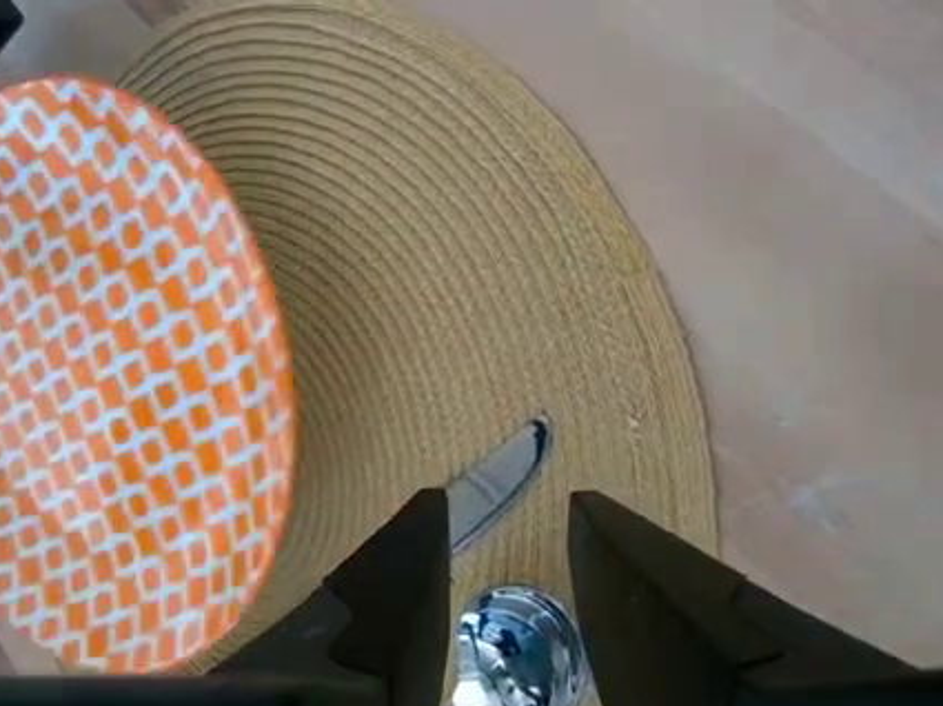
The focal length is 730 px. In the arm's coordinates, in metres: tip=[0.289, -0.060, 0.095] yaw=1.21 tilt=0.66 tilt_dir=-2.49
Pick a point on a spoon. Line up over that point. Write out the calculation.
Spoon: at (507, 653)
Going straight down, the gripper lands at: (698, 465)
Gap right in the picture ≈ -0.048 m
Gap up in the picture ≈ -0.056 m
Picture right, in the arm's axes = (cos(yaw), sin(yaw)) = (cos(1.21), sin(1.21)) = (0.353, 0.936)
Picture up, in the arm's axes = (-sin(yaw), cos(yaw)) = (-0.936, 0.353)
Move = gap right × picture right + gap up × picture up = -0.048 × (0.353, 0.936) + (-0.056) × (-0.936, 0.353) = (0.035, -0.065) m
Target = tip + move = (0.289, -0.060) + (0.035, -0.065) = (0.324, -0.125) m
Length of the move = √(0.035² + (-0.065)²) = 0.074 m
Lined up already (within 0.02 m)? 0.074 ≥ 0.02, so no
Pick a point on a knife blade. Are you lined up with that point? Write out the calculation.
Knife blade: at (498, 480)
Going straight down, the gripper lands at: (698, 465)
Gap right in the picture ≈ -0.061 m
Gap up in the picture ≈ -0.009 m
Picture right, in the arm's axes = (cos(yaw), sin(yaw)) = (cos(1.21), sin(1.21)) = (0.353, 0.936)
Picture up, in the arm's axes = (-sin(yaw), cos(yaw)) = (-0.936, 0.353)
Move = gap right × picture right + gap up × picture up = -0.061 × (0.353, 0.936) + (-0.009) × (-0.936, 0.353) = (-0.013, -0.060) m
Target = tip + move = (0.289, -0.060) + (-0.013, -0.060) = (0.276, -0.120) m
Length of the move = √((-0.013)² + (-0.060)²) = 0.061 m
Lined up (within 0.02 m)? 0.061 ≥ 0.02, so no
